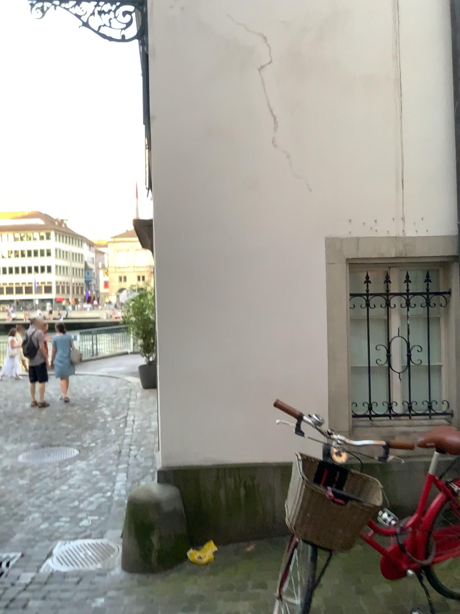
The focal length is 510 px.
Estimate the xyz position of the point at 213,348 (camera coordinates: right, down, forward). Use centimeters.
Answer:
(-11, 34, 363)

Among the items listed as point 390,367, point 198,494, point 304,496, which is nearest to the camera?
point 304,496

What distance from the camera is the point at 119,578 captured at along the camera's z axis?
313 centimetres

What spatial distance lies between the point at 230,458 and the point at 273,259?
1441mm

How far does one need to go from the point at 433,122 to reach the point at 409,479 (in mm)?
2498

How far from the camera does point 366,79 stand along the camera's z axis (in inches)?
144

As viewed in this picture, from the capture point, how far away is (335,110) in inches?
143

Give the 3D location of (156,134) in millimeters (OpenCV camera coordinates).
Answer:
(-515, -1165, 3604)

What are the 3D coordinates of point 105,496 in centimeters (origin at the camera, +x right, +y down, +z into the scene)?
(-111, 176, 459)

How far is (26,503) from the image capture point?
14.5ft

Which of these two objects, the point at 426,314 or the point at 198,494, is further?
the point at 426,314

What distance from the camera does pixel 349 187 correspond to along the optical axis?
364cm

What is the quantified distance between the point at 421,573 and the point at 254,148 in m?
2.76

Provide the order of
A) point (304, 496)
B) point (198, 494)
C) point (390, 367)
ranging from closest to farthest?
1. point (304, 496)
2. point (198, 494)
3. point (390, 367)

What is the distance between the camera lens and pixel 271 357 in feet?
11.9

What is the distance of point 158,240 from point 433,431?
7.10 ft

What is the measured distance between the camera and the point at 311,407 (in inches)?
143

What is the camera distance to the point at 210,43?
11.8 feet

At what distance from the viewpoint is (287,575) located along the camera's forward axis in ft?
9.02

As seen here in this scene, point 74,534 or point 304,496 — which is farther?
point 74,534

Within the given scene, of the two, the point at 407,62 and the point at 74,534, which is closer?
the point at 407,62

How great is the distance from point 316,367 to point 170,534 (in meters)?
1.49

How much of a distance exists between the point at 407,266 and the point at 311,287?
817 mm
